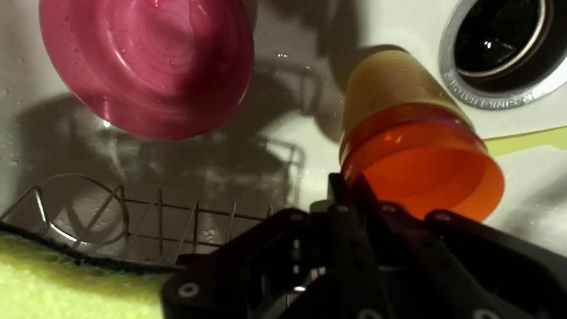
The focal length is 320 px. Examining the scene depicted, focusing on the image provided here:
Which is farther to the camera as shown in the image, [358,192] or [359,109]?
[359,109]

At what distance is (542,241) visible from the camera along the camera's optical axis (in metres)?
0.321

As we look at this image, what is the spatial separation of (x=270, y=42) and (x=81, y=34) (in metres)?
0.123

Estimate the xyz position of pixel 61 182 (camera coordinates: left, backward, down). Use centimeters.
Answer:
(16.7, -24.2, 1.6)

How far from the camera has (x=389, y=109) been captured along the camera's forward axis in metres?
0.164

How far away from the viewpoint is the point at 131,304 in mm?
130

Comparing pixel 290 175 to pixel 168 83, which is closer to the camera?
pixel 168 83

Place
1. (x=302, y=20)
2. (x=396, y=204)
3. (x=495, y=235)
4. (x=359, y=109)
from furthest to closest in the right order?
(x=302, y=20) → (x=359, y=109) → (x=396, y=204) → (x=495, y=235)

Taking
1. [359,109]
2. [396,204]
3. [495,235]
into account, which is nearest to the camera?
[495,235]

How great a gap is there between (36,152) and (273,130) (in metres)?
0.169

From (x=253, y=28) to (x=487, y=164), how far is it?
0.171 meters

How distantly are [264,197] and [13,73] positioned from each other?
19.5 cm

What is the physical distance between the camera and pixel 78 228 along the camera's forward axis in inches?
9.23

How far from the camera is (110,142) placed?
10.43 inches

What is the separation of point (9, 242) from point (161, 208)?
0.536 feet

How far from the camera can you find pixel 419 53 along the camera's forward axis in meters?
0.243

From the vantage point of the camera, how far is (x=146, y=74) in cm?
24.1

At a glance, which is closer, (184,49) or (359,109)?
(359,109)

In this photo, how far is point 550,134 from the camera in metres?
0.274

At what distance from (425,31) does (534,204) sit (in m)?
0.203

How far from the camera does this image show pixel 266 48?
0.239 meters

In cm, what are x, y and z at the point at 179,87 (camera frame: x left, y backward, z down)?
(8.1, -24.7, -5.5)

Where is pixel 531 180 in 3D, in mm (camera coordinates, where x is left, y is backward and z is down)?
(-223, -296, 18)
